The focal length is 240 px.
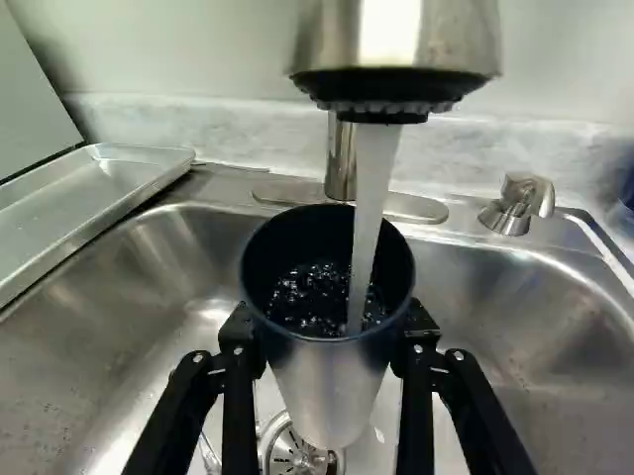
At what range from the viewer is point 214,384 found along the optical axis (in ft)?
0.373

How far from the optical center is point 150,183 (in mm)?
308

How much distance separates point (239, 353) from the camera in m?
0.118

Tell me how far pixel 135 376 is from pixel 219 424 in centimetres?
13.6

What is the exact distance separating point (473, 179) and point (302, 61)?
14.21 inches

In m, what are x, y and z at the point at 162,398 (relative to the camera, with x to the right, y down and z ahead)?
(-0.070, 0.065, 0.101)

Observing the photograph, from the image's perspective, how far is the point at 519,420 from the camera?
270 millimetres

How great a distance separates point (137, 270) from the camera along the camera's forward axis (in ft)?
1.027

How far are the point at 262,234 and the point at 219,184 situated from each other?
283mm

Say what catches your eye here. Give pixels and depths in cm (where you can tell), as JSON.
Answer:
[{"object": "tap", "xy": [396, 41]}, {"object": "cup", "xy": [327, 397], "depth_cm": 11.0}, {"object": "sink", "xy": [90, 367], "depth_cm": 27.6}, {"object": "tray", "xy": [100, 189], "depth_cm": 35.7}]

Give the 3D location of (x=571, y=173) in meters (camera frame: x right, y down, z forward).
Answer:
(0.322, -0.097, 0.304)

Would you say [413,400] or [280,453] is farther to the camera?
[280,453]

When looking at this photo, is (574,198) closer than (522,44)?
No

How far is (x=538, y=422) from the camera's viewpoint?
237 mm

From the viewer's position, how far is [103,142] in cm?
42.0

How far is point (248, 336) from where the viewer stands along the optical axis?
0.120 m

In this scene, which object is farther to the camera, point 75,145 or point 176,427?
point 75,145

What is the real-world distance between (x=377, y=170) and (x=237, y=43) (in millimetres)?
382
